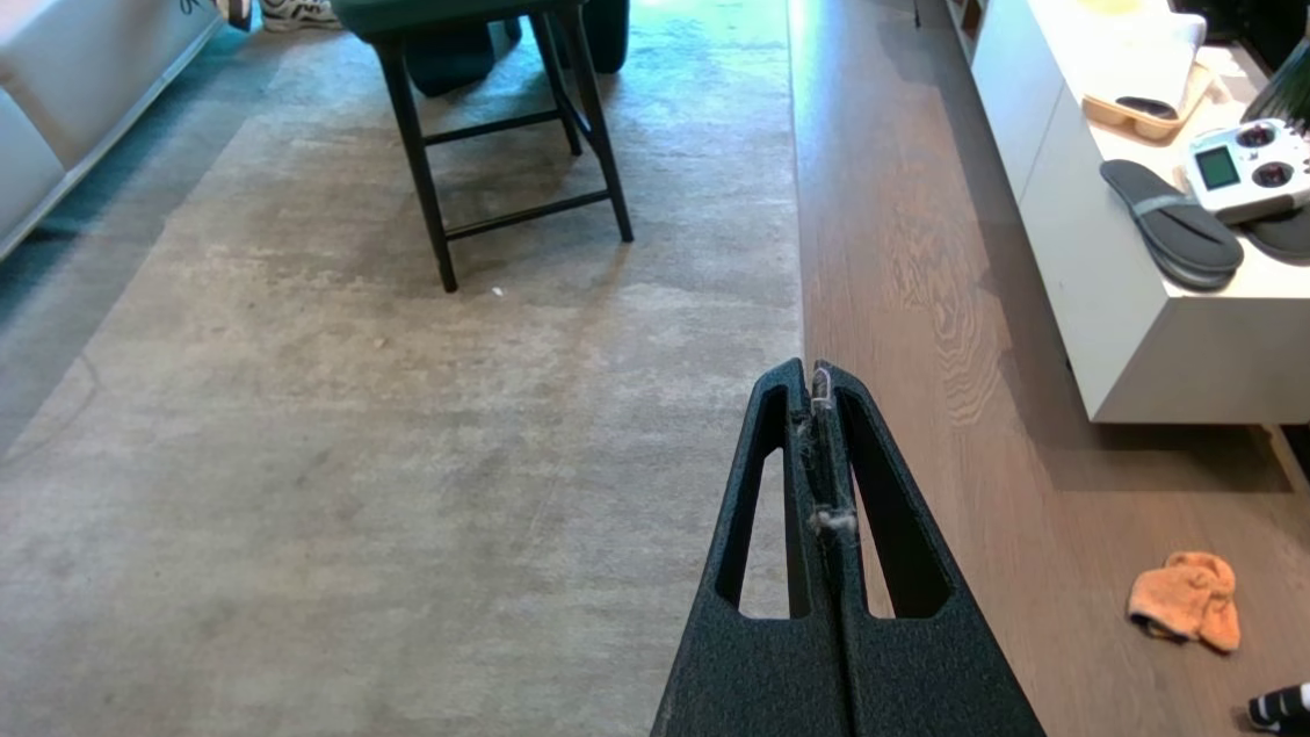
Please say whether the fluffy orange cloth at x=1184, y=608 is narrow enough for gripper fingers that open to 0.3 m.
Yes.
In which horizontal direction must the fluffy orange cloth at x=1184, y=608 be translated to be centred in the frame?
Left.
